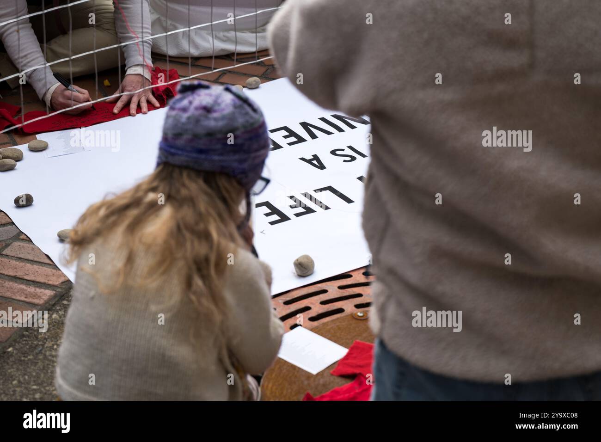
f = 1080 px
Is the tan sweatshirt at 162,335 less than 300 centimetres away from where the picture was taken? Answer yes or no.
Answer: yes
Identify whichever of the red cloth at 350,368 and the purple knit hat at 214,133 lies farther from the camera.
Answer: the red cloth
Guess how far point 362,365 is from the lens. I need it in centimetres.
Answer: 280.8 centimetres
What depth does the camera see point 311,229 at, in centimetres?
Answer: 345.6 centimetres
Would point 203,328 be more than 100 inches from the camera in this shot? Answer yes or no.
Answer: no
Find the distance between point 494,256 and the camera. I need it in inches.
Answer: 73.3 inches
